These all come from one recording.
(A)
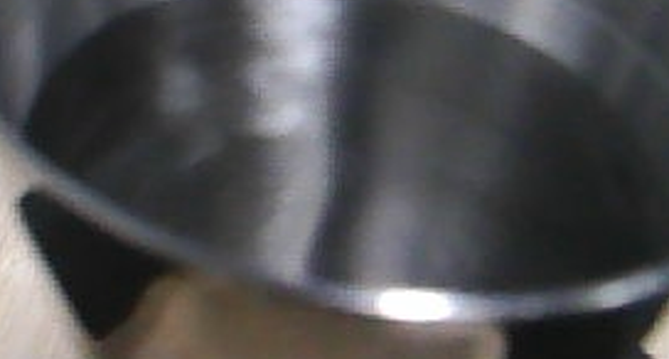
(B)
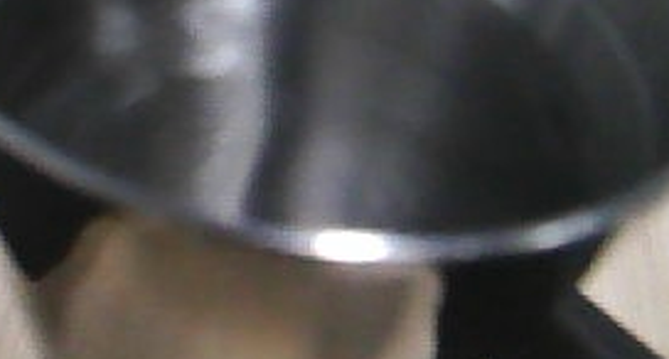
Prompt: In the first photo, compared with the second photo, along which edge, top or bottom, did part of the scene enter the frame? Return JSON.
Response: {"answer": "top"}

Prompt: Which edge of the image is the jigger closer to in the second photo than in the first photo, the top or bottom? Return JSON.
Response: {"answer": "top"}

